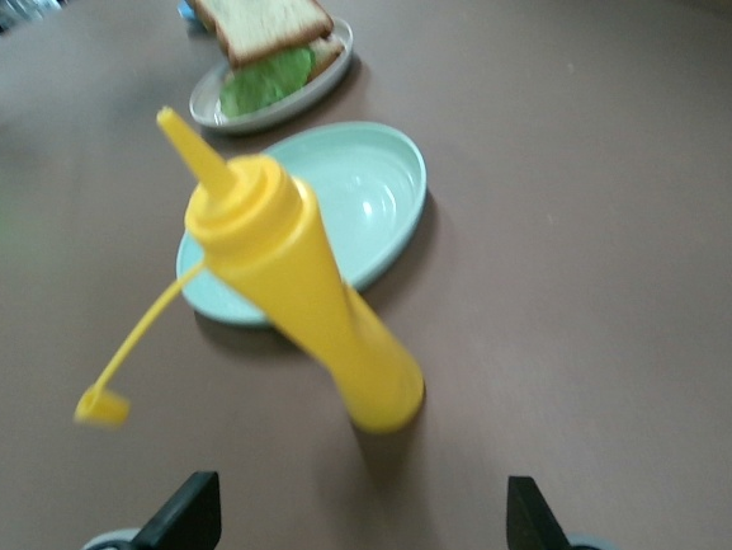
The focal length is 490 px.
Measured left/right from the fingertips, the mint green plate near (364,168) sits 0.015 m left.
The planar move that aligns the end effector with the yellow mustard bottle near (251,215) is 0.031 m left and 0.088 m up.
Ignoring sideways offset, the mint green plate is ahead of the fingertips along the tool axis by 0.249 m.
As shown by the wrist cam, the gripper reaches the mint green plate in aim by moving up.
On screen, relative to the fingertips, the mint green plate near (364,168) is higher.
